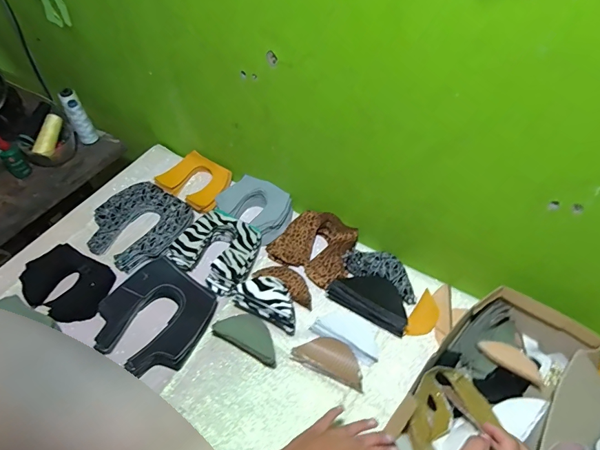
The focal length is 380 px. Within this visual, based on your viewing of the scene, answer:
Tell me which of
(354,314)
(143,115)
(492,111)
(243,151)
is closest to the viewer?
(492,111)

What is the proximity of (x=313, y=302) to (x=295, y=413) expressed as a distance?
19.3 cm

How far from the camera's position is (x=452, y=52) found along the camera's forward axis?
468 mm

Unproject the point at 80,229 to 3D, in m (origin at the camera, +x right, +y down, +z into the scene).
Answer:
(-0.456, 0.010, 0.781)

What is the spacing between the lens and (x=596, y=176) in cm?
47.7

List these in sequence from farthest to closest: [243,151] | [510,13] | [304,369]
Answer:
[243,151] > [304,369] > [510,13]

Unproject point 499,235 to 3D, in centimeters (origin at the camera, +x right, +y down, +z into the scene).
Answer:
(30.4, 1.6, 60.3)

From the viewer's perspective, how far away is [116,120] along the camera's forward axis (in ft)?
3.15

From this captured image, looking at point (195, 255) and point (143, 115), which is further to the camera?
point (143, 115)

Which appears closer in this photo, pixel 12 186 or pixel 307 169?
pixel 307 169

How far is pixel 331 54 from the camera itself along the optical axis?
56.3 centimetres

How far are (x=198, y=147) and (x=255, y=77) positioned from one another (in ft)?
0.98

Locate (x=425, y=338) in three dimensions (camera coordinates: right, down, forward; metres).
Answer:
(0.217, 0.197, 0.679)

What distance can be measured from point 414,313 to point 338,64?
0.45 metres

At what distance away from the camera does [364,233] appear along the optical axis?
0.79 meters

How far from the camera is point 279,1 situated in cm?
54.7

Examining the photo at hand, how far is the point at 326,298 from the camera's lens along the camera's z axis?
72.6cm

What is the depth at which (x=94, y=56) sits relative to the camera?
843 millimetres

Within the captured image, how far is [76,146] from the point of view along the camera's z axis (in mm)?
943

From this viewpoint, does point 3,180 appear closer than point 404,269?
No

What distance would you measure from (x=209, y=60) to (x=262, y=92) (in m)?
0.13

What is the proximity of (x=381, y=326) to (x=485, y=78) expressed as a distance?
420mm

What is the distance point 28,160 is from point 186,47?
0.49m
